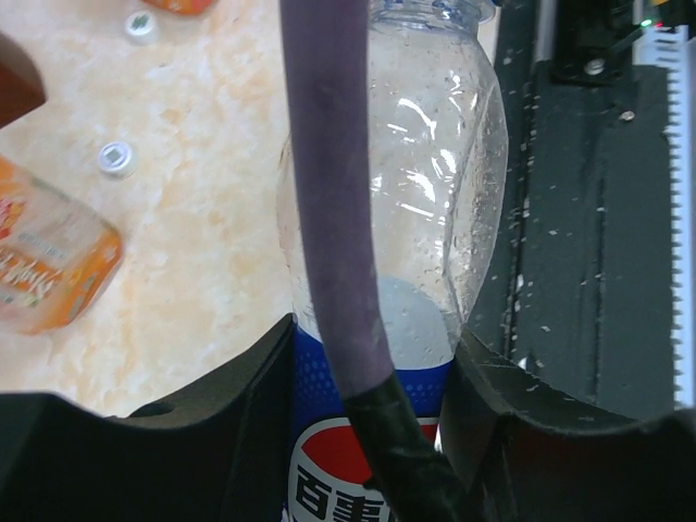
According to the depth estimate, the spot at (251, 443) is 87 mm from the camera.
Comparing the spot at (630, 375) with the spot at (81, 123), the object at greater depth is the spot at (81, 123).
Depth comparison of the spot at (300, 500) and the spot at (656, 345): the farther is the spot at (656, 345).
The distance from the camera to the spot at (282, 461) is 109 mm.
